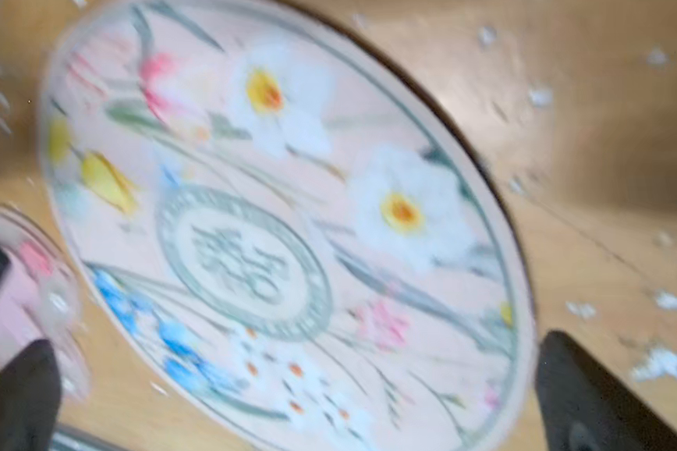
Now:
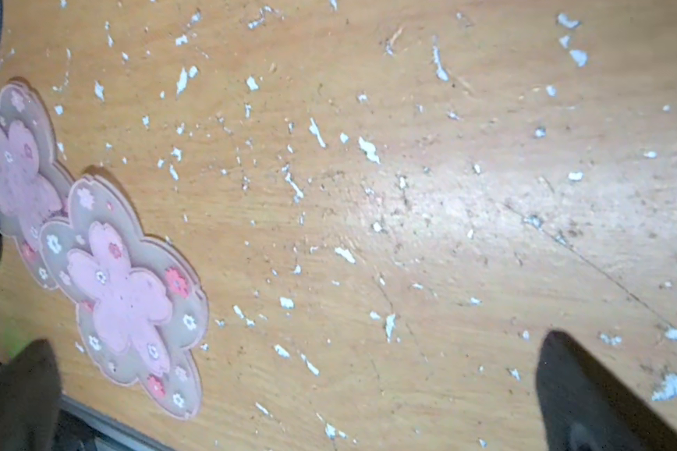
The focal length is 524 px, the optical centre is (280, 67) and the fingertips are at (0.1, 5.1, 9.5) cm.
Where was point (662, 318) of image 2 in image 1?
[654, 283]
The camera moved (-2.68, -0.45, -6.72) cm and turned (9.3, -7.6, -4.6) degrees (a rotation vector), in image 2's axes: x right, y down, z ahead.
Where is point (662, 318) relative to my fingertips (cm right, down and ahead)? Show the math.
In image 1: (654, 283)
Lens distortion: small
Without the rotation = (654, 283) rotated by (-9.3, 7.6, 4.6) degrees = (790, 466)
Disparity in y = 466 − 318 = 148 px
Pixels from centre = 466 − 67 = 399 px
Depth = (focal length × move down − pixels from centre × move ahead) ÷ disparity = (524 × (-0.45) − 399 × (-6.72)) ÷ 148 = (-235.8 − (-2681.28)) ÷ 148 = 2445.48 ÷ 148 = 16.5 cm
Right of the camera ≈ 12.0 cm
Down from the camera ≈ 7.4 cm
From the fingertips = (right, down, depth) − fingertips = (12.0, 7.4, 16.5) − (0.1, 5.1, 9.5) = (11.9, 2.3, 7.0) cm
Would closing now pinch that exact spot? no
